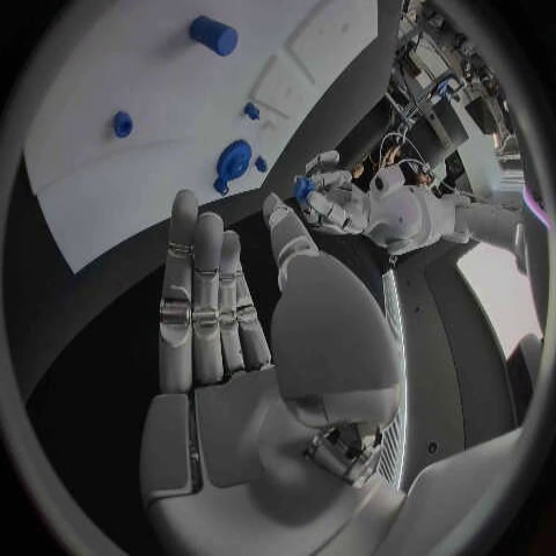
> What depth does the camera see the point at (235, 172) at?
about 20.9 centimetres
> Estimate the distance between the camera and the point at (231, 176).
about 21.2 centimetres
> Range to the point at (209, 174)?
about 20.0 centimetres
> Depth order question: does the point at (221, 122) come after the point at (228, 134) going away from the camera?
no
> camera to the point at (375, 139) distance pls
about 92.2 centimetres
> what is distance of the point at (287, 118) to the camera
about 21.8 centimetres
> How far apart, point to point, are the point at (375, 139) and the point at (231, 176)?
about 139.6 centimetres
